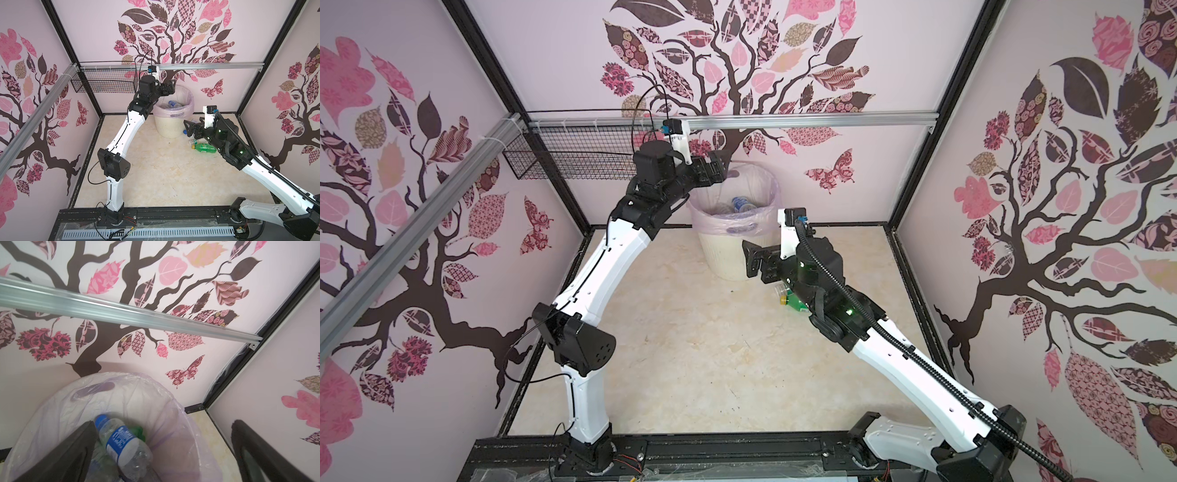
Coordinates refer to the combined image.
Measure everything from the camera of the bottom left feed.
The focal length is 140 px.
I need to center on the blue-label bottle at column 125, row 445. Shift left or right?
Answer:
Left.
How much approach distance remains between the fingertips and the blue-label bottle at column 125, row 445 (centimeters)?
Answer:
11.8 cm.
